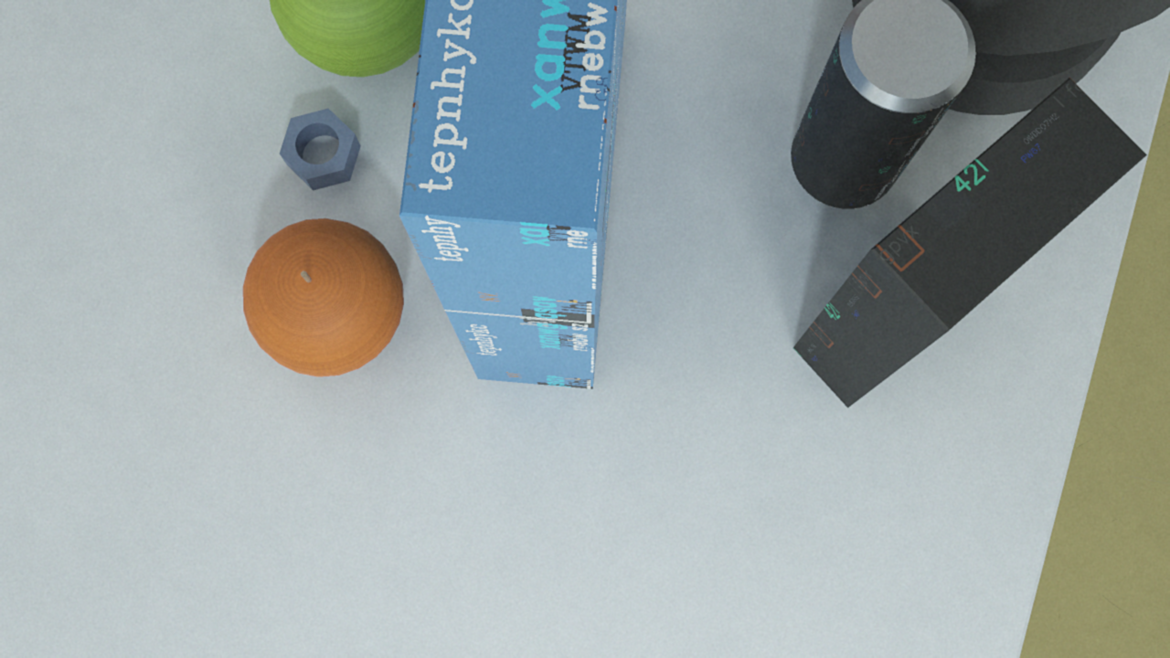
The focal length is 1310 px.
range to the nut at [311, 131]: 63.2 centimeters
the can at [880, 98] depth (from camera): 50.5 centimeters
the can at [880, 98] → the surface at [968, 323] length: 16.0 centimeters
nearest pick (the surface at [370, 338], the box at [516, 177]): the box at [516, 177]
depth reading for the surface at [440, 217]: 35.8 centimeters
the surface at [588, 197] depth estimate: 35.8 centimeters
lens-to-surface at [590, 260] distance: 38.7 centimeters
